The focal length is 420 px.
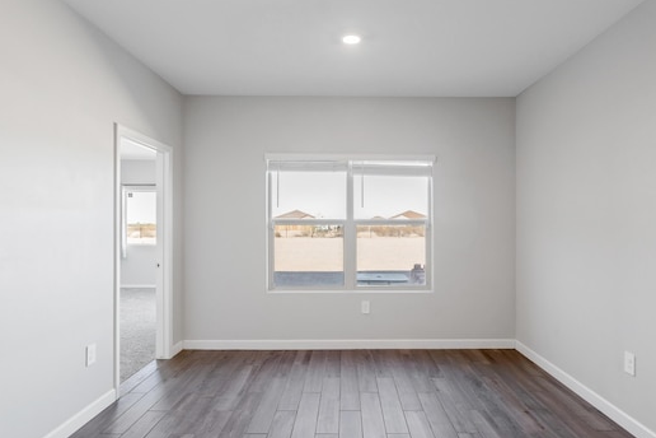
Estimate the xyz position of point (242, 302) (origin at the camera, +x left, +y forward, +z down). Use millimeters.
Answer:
(869, 4299, 853)

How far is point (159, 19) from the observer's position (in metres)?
2.78

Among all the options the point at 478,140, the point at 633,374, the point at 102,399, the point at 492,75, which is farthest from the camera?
the point at 478,140

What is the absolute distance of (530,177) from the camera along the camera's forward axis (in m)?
3.89

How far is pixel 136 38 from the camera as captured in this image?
3.07m

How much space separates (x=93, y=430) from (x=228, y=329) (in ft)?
5.61

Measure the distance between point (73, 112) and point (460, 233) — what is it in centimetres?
344

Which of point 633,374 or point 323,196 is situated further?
point 323,196

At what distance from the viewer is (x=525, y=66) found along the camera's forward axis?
3.39m

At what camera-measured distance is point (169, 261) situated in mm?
4046

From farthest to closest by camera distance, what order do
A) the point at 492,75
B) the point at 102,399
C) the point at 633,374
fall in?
the point at 492,75
the point at 102,399
the point at 633,374

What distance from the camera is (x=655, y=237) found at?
7.55 feet

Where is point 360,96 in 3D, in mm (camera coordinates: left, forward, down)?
(-338, 4245, -1252)

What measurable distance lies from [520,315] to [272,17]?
3.51 meters

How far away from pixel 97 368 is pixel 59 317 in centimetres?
57

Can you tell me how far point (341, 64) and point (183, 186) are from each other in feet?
6.73

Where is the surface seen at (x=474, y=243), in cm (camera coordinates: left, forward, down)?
(-153, 423, 26)

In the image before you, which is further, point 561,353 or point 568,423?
point 561,353

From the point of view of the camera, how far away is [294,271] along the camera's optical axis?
4.42 meters

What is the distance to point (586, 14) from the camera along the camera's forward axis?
254cm

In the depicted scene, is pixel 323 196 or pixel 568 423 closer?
pixel 568 423

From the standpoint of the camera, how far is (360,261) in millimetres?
4430

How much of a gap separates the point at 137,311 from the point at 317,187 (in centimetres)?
360
